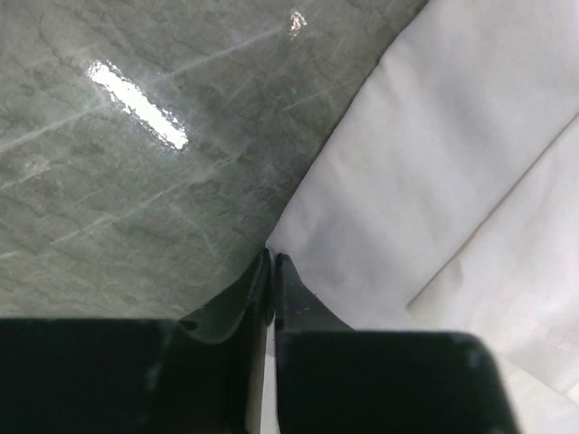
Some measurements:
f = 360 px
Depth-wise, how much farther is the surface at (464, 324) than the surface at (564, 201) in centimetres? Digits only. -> 2.5
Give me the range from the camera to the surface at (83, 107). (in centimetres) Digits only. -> 11.6
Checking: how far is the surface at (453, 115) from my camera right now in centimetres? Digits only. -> 13.1
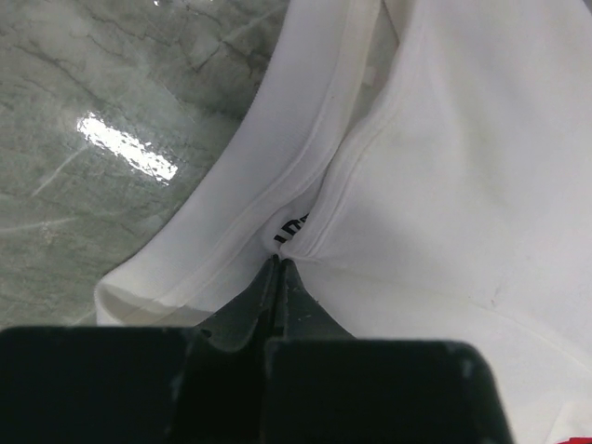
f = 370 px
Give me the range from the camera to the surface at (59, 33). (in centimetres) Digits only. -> 10.6
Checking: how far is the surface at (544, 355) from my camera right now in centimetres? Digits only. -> 19.6
